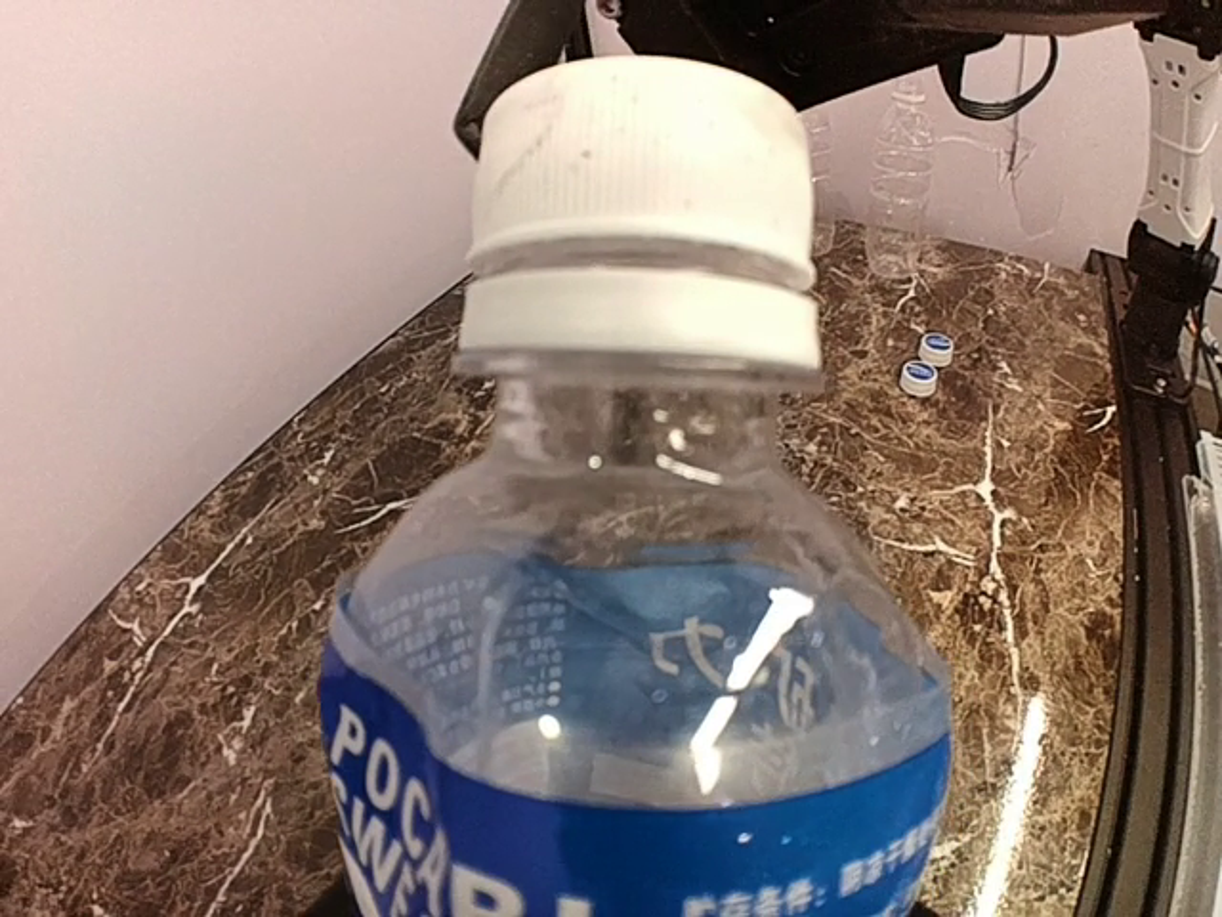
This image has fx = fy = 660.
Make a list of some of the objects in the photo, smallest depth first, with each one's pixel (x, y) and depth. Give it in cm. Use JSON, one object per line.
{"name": "blue white bottle cap", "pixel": [919, 379], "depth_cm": 49.3}
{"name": "blue white bottle cap", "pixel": [936, 350], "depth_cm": 51.1}

